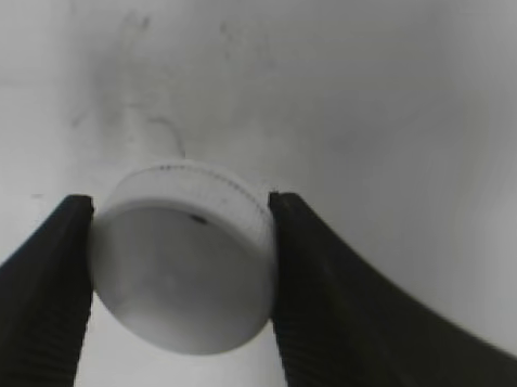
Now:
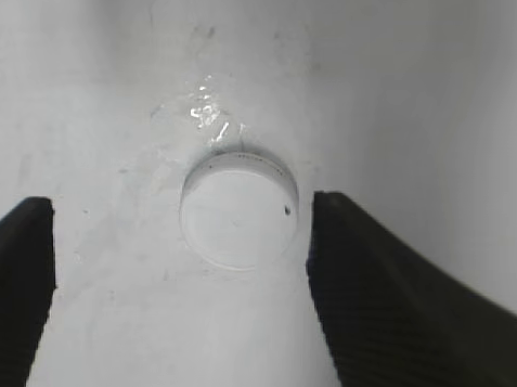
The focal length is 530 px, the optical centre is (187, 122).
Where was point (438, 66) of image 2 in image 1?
[404, 30]
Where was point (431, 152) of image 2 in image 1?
[401, 137]
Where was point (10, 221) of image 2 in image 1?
on the gripper
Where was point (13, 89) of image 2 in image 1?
out of view
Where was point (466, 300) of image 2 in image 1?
on the gripper
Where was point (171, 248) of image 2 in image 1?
hidden
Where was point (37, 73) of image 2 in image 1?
out of view
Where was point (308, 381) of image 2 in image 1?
out of view
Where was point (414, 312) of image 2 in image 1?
on the gripper
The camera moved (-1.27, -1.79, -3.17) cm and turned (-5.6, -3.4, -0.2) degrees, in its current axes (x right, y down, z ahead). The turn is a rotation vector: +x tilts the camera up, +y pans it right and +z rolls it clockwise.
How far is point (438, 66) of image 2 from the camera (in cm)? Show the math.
In image 1: (404, 30)
Lens distortion: small
Corrected for the turn = (404, 30) rotated by (5.6, 3.4, 0.2) degrees = (448, -27)
Parallax in y = -27 - 66 = -93 px
Pixels from centre = -27 - 122 = -149 px
Depth = (focal length * move down - pixels from centre * move ahead) / parallax = (530 * (-1.79) - (-149) * (-3.17)) / (-93) = (-948.7 - 472.33) / (-93) = -1421.03 / (-93) = 15.3 cm
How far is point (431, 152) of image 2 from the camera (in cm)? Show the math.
In image 1: (401, 137)
Lens distortion: small
Corrected for the turn = (401, 137) rotated by (5.6, 3.4, 0.2) degrees = (439, 86)
Parallax in y = 86 - 152 = -66 px
Pixels from centre = 86 - 122 = -36 px
Depth = (focal length * move down - pixels from centre * move ahead) / parallax = (530 * (-1.79) - (-36) * (-3.17)) / (-66) = (-948.7 - 114.12) / (-66) = -1062.82 / (-66) = 16.1 cm
